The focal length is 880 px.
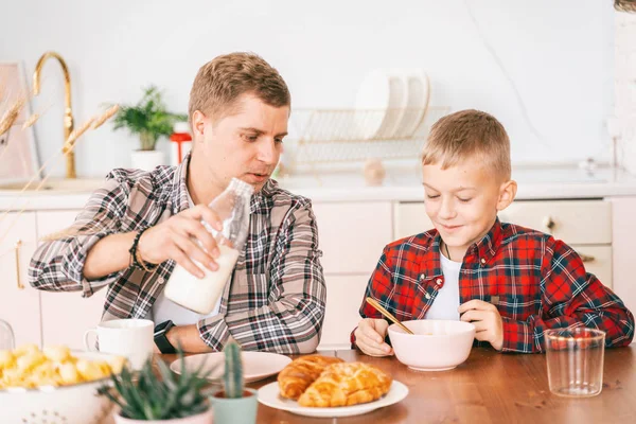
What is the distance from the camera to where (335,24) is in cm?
344

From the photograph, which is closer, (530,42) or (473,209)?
(473,209)

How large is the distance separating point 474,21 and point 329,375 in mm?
2494

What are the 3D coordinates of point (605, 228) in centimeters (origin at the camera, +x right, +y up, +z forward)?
(95, -5, 289)

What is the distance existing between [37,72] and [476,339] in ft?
6.24

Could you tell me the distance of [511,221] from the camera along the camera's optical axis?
291cm

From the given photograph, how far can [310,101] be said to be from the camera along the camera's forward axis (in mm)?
3469

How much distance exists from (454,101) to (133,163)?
1280 millimetres

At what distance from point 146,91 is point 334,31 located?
2.53 ft

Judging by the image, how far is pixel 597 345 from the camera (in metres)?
1.28

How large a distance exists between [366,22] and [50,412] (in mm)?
2636

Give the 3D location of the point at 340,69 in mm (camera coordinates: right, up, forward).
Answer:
(90, 561, 3455)

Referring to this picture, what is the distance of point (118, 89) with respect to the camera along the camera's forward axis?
11.4ft

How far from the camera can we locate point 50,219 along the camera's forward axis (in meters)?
2.94

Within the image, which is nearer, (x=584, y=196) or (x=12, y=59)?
(x=584, y=196)

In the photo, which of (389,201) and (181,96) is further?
(181,96)

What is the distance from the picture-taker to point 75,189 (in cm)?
338

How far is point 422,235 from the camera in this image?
6.25ft

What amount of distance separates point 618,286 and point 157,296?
1.76 m

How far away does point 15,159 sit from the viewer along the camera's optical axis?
343 centimetres

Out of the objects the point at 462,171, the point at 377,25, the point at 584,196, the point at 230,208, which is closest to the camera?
the point at 230,208

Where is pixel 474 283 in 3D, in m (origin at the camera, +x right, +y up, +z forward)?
(0.32, -0.14, 1.77)

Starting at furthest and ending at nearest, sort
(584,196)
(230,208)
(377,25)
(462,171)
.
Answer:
(377,25)
(584,196)
(462,171)
(230,208)
